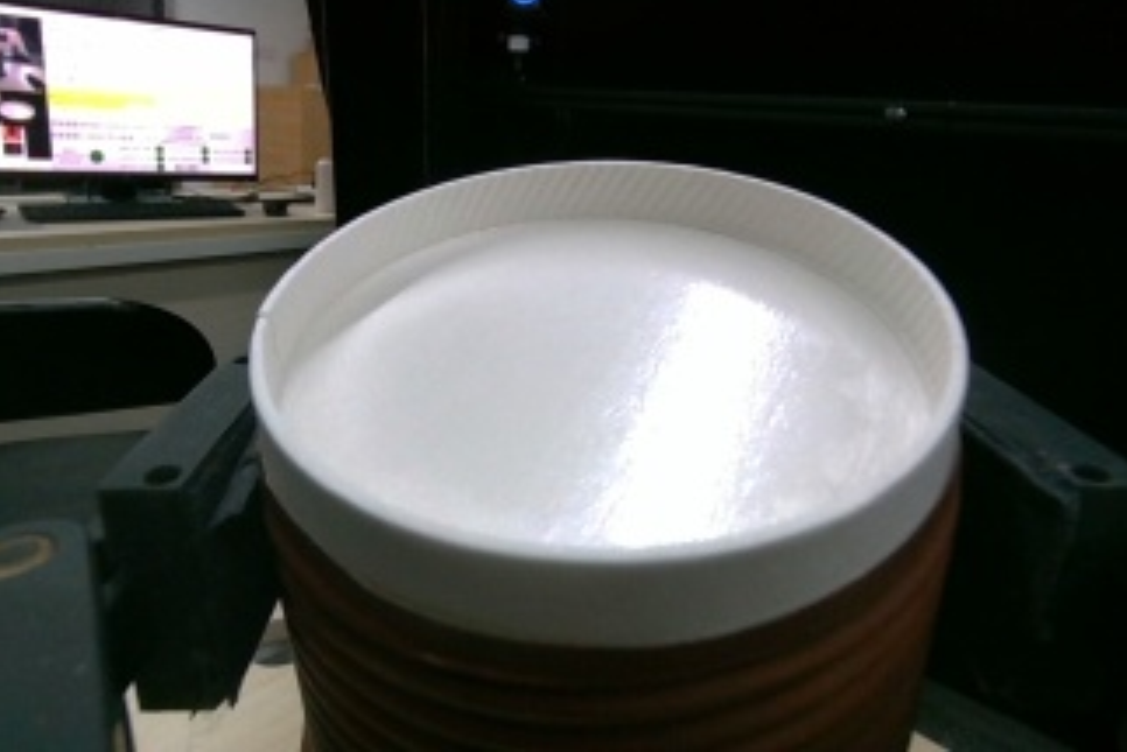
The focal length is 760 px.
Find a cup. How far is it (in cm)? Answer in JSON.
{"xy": [610, 491], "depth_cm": 6.8}
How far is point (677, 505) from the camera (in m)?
0.07
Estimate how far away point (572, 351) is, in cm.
8.5
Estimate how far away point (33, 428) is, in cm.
140.6
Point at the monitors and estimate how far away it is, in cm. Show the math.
Position in the image: (103, 85)
Endpoints: (101, 178), (104, 17)
Apparent span = √((104 - 101)² + (178 - 17)²) = 161 px
Physical span ≈ 33.9 cm
Distance from the camera = focal length · physical span / apparent span = 760 · 33.9 / 161 = 160.0 cm
